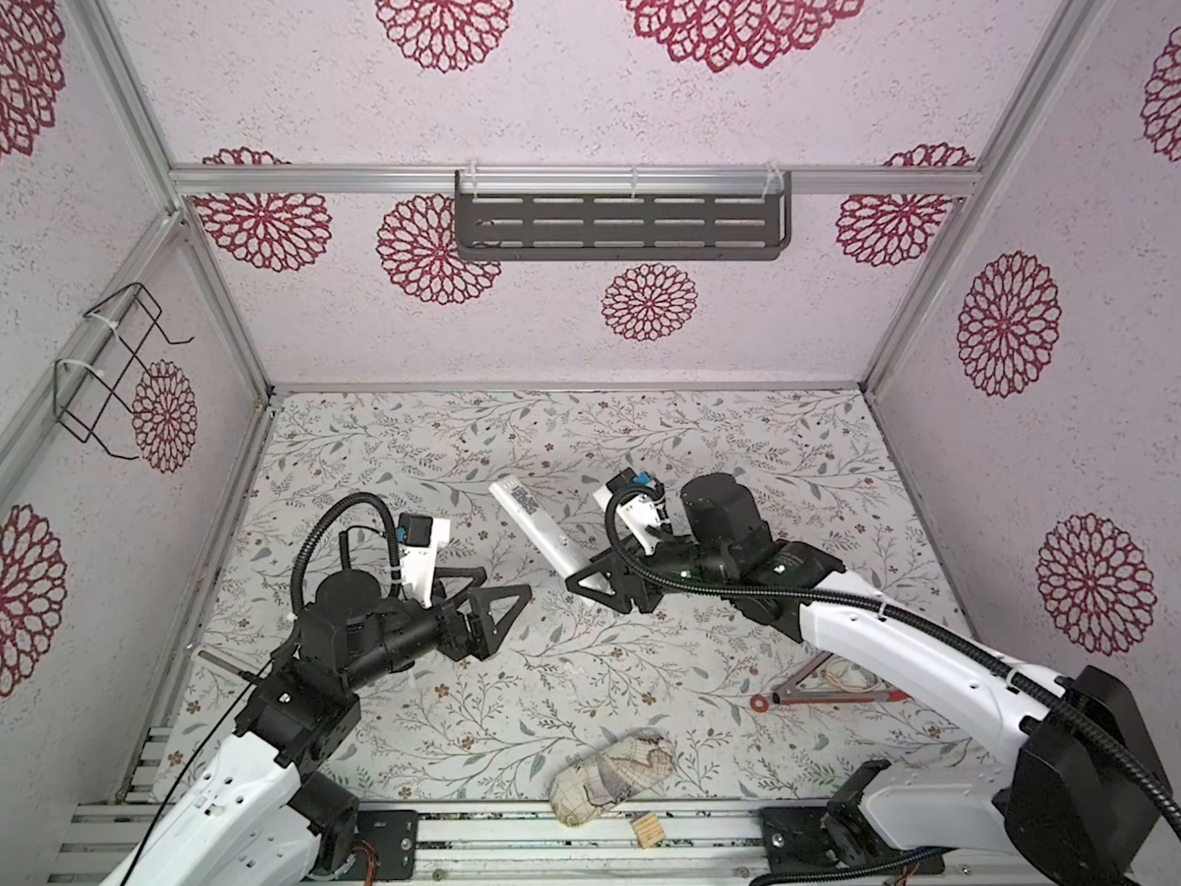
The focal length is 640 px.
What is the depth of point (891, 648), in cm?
50.6
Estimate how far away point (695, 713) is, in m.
0.852
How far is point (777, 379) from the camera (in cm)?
127.9
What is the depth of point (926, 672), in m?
0.485
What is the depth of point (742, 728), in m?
0.842
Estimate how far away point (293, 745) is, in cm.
52.8
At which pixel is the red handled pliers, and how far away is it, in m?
(788, 693), 0.855 m
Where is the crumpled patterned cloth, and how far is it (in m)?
(627, 765), 0.778 m
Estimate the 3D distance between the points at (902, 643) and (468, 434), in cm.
80.6
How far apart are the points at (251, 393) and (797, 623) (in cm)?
107.3
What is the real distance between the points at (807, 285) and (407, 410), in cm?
74.8
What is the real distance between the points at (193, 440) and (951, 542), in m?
1.258
